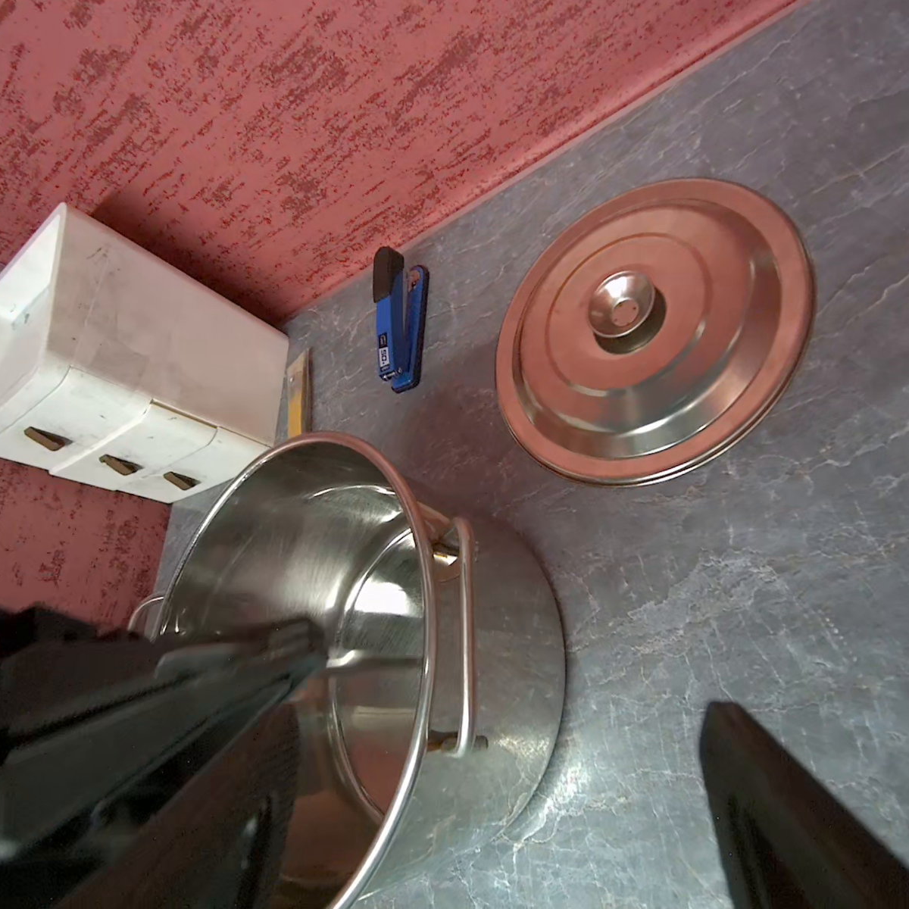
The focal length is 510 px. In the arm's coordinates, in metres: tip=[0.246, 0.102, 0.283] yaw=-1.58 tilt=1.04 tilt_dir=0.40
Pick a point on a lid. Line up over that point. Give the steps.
Lid: pixel (655, 329)
Going straight down, the gripper lands at: (755, 718)
Gap right in the image ≈ -0.018 m
Gap up in the image ≈ 0.253 m
Image right, in the arm's axes = (cos(yaw), sin(yaw)) = (cos(-1.58), sin(-1.58)) = (-0.009, -1.000)
Image up, in the arm's axes = (-sin(yaw), cos(yaw)) = (1.000, -0.009)
Move = gap right × image right + gap up × image up = -0.018 × (-0.009, -1.000) + 0.253 × (1.000, -0.009) = (0.253, 0.016) m
Goal = tip + move = (0.246, 0.102) + (0.253, 0.016) = (0.499, 0.118) m
Length of the move = √(0.253² + 0.016²) = 0.254 m
Lined up already (within 0.02 m)? 0.254 ≥ 0.02, so no
